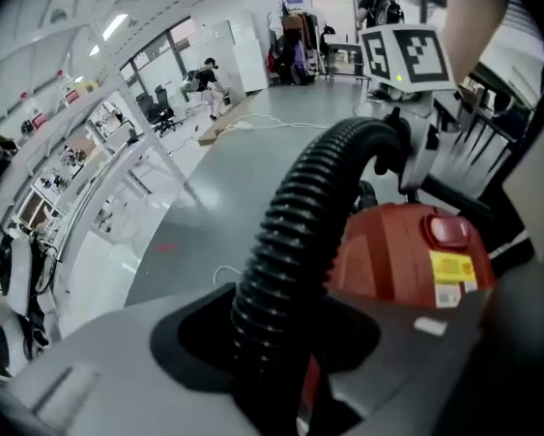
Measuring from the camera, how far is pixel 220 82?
2217mm

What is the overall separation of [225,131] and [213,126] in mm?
837

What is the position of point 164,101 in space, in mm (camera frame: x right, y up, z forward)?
(-2524, 2751, 2357)

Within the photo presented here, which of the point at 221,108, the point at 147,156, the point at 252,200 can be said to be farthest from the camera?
the point at 221,108

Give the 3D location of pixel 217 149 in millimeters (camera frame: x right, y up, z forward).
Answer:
(-433, 553, 1056)

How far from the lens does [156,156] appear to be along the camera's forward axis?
80.16 inches

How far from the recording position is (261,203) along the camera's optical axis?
2.275ft

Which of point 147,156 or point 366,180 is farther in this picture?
point 147,156

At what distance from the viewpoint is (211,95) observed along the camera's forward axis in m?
2.463

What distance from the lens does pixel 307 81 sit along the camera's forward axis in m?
2.139

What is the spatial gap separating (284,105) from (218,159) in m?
1.129

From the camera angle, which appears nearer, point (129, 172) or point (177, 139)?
point (129, 172)

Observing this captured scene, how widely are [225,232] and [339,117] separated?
137.1 cm

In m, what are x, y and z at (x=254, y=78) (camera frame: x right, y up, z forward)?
(-0.304, 2.701, 2.136)

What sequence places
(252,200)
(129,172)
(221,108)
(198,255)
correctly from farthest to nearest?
(221,108)
(129,172)
(252,200)
(198,255)

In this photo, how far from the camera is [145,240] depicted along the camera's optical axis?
31.57 inches

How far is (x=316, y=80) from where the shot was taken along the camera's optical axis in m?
2.282

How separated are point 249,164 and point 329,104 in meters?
1.299

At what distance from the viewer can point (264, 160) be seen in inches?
34.24

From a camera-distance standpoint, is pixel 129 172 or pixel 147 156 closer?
pixel 129 172

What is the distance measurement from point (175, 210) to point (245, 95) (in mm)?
3021

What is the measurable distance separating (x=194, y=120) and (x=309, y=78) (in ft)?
8.737

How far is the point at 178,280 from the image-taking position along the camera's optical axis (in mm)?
530
